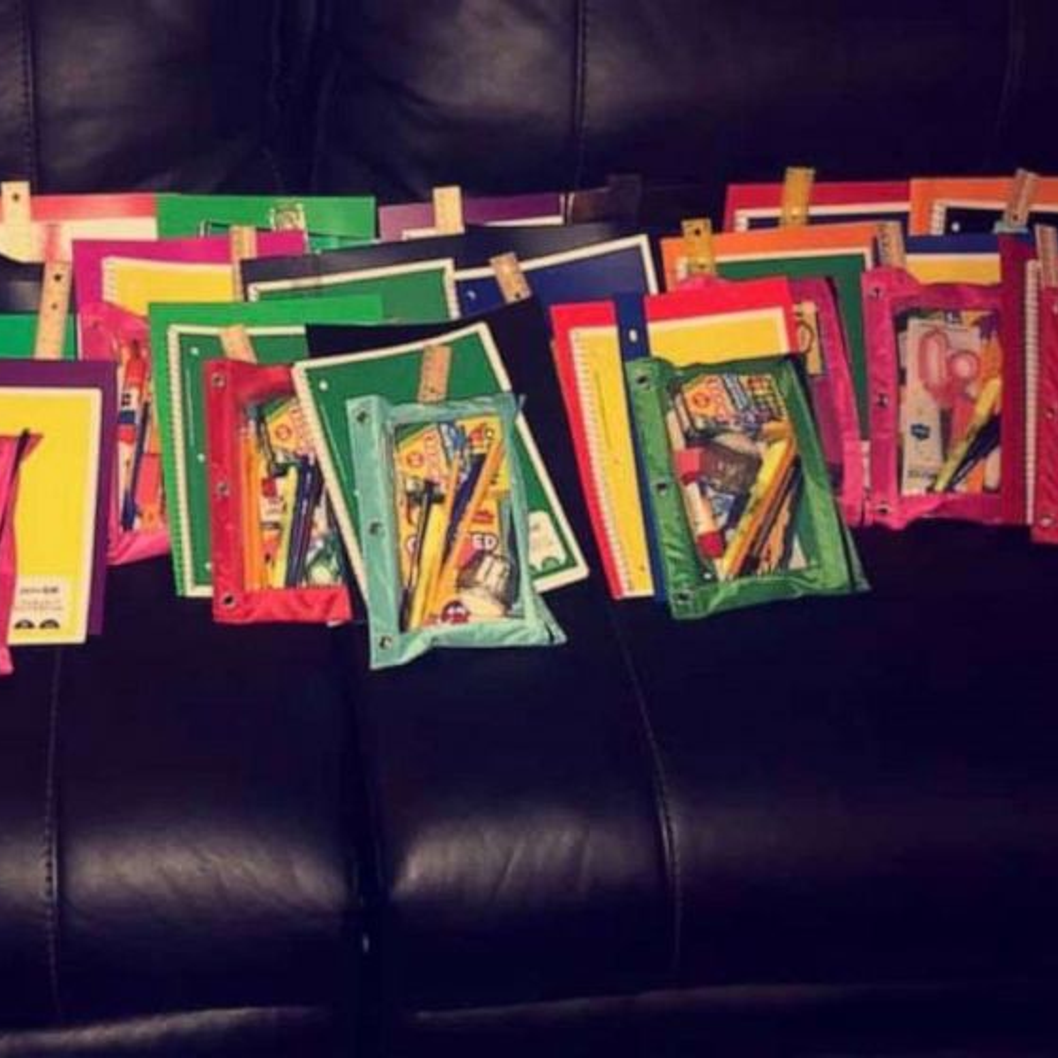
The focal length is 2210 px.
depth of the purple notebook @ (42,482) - 2.0 metres
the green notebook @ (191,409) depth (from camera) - 2.1 metres
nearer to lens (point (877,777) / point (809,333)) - point (877,777)
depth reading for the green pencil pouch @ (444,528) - 2.0 metres
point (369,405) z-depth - 2.0 metres
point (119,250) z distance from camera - 2.2 metres
